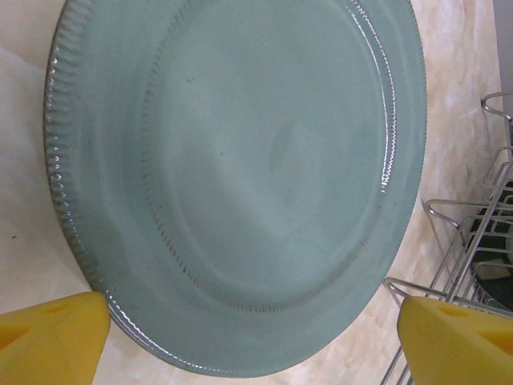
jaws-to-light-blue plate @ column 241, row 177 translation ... 1 centimetre left / 1 centimetre up / 7 centimetres forward
